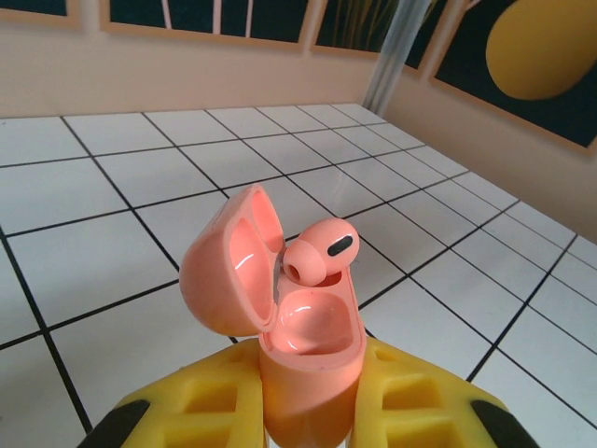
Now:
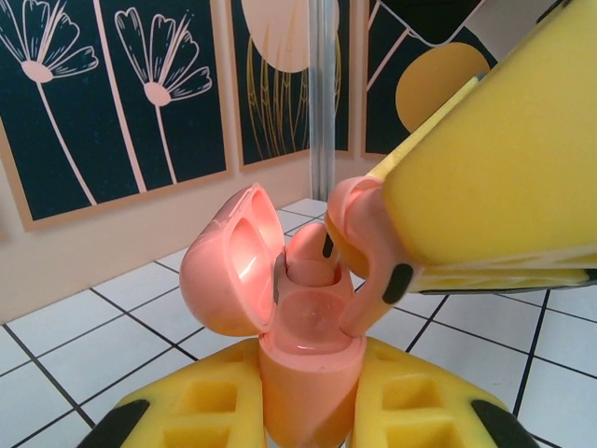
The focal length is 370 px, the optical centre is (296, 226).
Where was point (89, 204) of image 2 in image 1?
[164, 26]
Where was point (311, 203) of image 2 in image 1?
[360, 110]
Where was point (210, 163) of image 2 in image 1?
[285, 29]
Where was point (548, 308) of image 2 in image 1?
[551, 275]
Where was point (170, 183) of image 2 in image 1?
[242, 35]
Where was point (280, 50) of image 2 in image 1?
out of view
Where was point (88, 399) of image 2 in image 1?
[141, 204]
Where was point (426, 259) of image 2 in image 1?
moved
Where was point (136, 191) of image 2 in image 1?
[210, 31]
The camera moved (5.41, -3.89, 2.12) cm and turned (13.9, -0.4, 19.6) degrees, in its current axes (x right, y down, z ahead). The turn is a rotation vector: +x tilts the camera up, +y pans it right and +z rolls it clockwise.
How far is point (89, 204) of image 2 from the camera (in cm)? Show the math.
In image 1: (164, 26)
Lens distortion: small
Without the rotation = (164, 26) rotated by (-13.9, 0.4, -19.6) degrees = (137, 178)
Disparity in x = 137 - 89 = 48 px
Pixels from centre = 137 - 296 = -159 px
Depth = (focal length * move right - pixels from centre * move ahead) / disparity = (370 * 5.41 - (-159) * 2.12) / 48 = (2001.7 - (-337.08)) / 48 = 2338.78 / 48 = 48.7 cm
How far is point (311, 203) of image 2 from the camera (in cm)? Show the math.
In image 1: (360, 110)
Lens distortion: small
Without the rotation = (360, 110) rotated by (-13.9, 0.4, -19.6) degrees = (334, 187)
Disparity in x = 334 - 311 = 23 px
Pixels from centre = 334 - 296 = 38 px
Depth = (focal length * move right - pixels from centre * move ahead) / disparity = (370 * 5.41 - 38 * 2.12) / 23 = (2001.7 - 80.56) / 23 = 1921.14 / 23 = 83.5 cm
